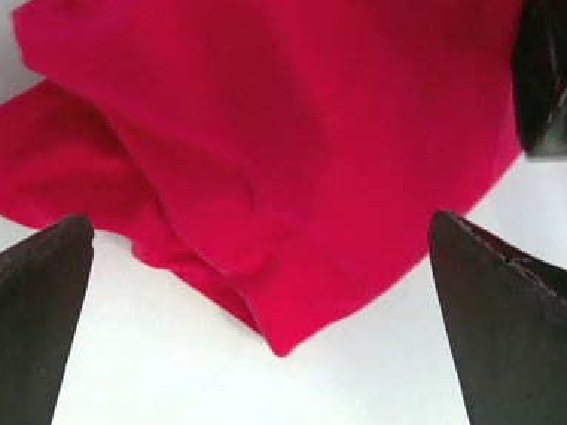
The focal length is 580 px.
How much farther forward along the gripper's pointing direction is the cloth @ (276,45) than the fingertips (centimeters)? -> Roughly 8.5 centimeters.
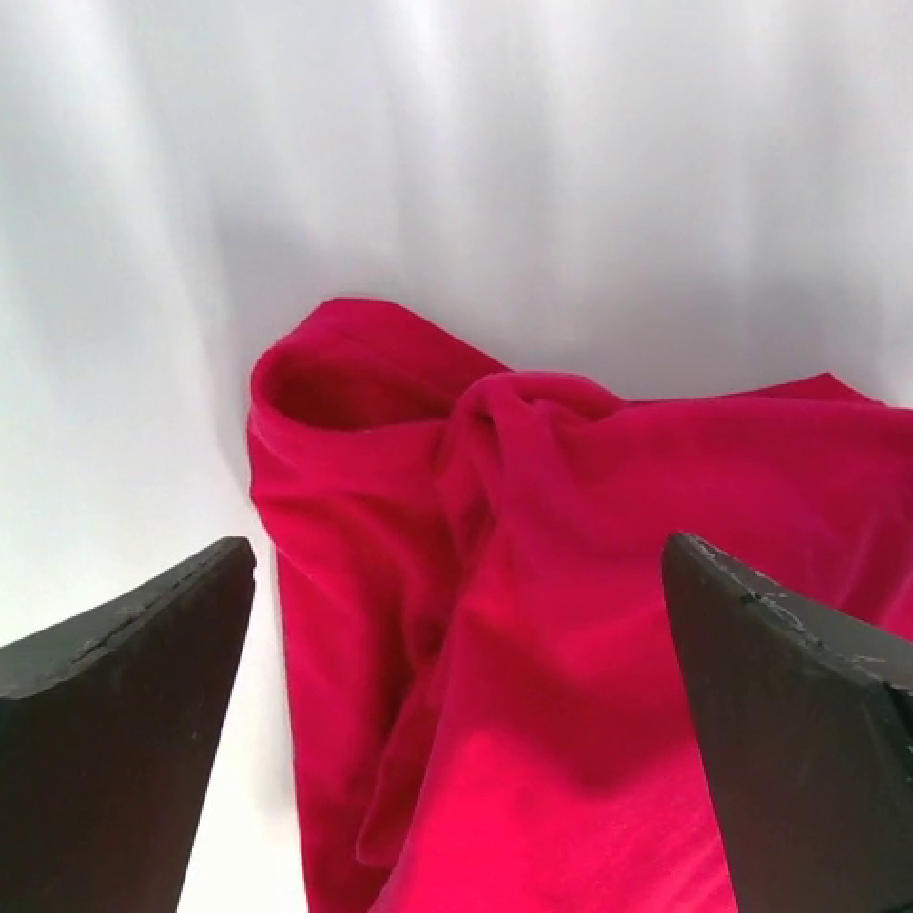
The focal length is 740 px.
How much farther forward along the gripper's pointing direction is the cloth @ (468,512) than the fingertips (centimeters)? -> Roughly 3.1 centimeters.
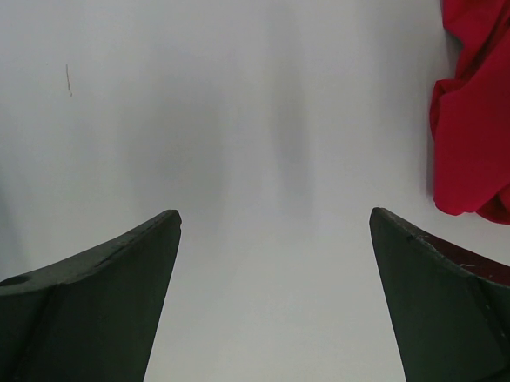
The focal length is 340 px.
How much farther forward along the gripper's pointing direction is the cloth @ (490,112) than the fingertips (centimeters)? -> Roughly 14.6 centimeters.
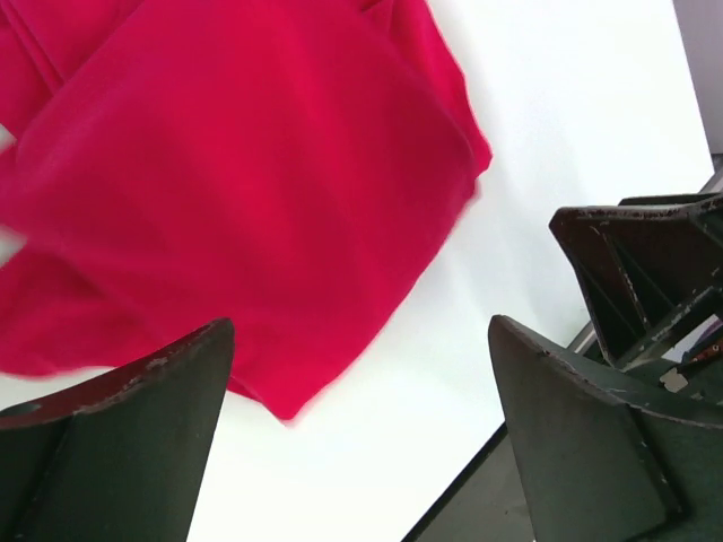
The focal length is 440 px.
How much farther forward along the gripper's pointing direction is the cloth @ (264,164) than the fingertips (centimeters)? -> Roughly 9.1 centimeters.
